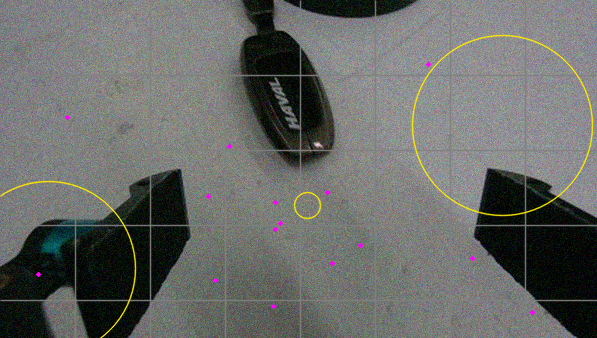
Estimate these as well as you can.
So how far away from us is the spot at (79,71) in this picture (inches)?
7.3 inches
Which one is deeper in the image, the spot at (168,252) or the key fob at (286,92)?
the key fob at (286,92)
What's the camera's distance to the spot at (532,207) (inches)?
3.0 inches
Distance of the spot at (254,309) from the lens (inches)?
5.2 inches
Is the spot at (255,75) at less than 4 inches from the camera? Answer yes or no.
no
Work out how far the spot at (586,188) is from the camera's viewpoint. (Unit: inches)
6.4 inches
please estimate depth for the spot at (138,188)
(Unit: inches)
3.1 inches
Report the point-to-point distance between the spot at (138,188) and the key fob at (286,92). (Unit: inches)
4.1 inches
